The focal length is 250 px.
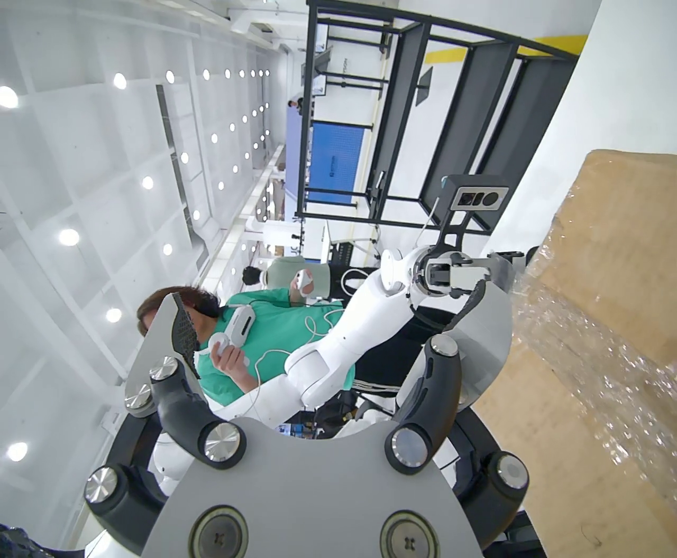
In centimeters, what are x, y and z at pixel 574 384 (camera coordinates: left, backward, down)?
(-16.6, -15.2, 7.9)

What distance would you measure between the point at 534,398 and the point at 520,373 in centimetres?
2.1

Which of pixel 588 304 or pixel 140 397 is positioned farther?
pixel 588 304

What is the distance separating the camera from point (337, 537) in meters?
0.05

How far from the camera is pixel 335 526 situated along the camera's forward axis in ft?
0.16

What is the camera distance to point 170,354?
0.268 feet

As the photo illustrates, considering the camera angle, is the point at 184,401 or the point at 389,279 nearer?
the point at 184,401

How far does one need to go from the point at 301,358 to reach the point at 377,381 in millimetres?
423

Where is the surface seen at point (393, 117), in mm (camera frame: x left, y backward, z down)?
(-276, -984, -586)

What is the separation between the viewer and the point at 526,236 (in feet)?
1.23

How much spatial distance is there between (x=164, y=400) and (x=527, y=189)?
1.656ft

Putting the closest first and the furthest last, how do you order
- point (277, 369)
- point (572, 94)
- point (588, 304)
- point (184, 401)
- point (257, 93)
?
1. point (184, 401)
2. point (588, 304)
3. point (572, 94)
4. point (277, 369)
5. point (257, 93)

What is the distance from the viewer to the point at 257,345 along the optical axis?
0.82 meters

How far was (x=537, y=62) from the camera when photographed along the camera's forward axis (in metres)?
0.97

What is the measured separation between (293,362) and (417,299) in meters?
0.30

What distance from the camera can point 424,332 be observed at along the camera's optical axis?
89.5 centimetres

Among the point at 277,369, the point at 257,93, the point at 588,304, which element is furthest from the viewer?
the point at 257,93

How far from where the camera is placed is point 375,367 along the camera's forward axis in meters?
0.85

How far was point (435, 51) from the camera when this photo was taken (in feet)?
6.39

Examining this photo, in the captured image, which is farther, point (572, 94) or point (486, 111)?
point (486, 111)

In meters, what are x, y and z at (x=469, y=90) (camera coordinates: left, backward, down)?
(-0.638, -1.048, -0.758)

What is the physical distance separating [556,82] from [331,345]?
1334mm

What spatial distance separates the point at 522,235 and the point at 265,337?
0.73m
